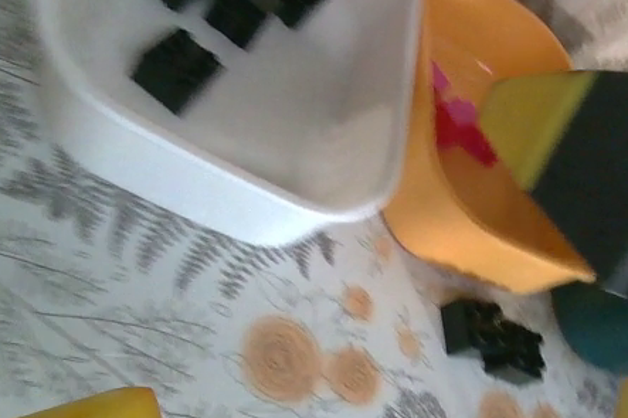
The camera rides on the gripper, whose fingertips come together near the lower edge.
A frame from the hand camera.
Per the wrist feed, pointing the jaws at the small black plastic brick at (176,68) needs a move up.
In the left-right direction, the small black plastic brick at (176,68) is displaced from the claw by ten centimetres to the left.
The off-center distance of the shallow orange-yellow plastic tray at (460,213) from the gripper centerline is four centimetres to the right.
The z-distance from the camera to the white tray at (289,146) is thirty-two centimetres.
